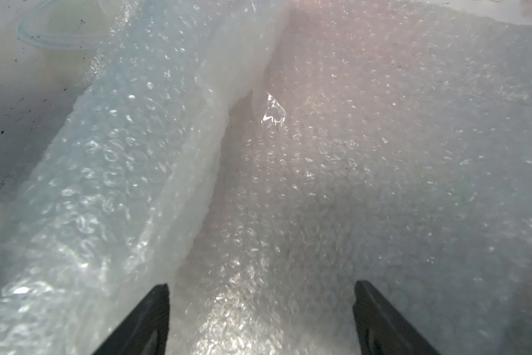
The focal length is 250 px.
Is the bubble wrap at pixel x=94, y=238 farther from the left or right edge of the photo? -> right
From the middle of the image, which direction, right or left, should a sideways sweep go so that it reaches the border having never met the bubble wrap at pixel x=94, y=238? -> right
